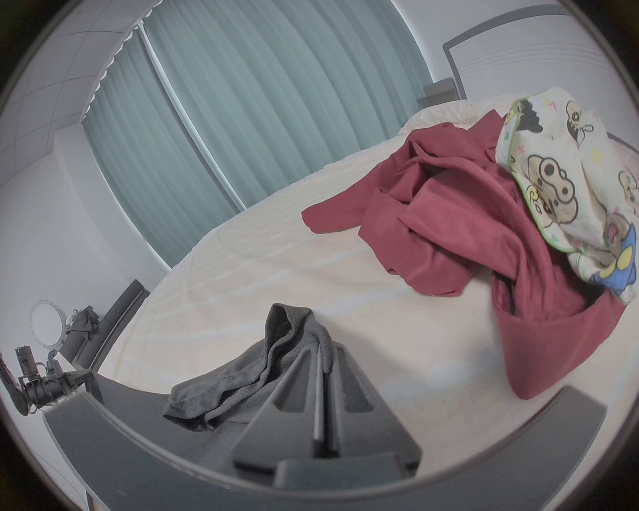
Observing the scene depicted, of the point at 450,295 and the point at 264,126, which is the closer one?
the point at 450,295

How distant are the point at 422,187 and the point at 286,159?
132.3cm

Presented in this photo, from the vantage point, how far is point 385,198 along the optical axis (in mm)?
154

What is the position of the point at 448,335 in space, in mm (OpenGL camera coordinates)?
(83, -52, -91)

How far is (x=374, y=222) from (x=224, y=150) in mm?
1521

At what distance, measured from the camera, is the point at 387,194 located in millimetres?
163

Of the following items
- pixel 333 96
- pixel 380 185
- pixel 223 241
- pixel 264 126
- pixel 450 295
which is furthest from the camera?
pixel 264 126

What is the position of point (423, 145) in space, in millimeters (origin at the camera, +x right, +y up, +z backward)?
(133, 140, -180)

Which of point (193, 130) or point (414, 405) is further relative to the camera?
point (193, 130)

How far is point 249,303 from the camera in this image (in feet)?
0.735

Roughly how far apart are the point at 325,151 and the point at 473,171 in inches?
51.18

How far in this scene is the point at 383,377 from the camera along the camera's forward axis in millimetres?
93

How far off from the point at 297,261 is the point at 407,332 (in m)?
0.174

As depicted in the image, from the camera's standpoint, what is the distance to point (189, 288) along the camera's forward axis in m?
0.412

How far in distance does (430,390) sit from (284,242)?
0.298m

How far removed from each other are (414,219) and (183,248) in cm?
234.3

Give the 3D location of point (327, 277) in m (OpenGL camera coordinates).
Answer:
(0.009, -0.025, -0.192)

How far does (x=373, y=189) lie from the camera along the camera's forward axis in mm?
193

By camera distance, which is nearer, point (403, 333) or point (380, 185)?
point (403, 333)

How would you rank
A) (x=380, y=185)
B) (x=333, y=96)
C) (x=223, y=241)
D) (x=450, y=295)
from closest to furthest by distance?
1. (x=450, y=295)
2. (x=380, y=185)
3. (x=223, y=241)
4. (x=333, y=96)

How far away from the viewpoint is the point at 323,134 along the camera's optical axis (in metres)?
1.108

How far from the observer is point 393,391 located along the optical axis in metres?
0.083

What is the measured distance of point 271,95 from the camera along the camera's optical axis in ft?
3.073
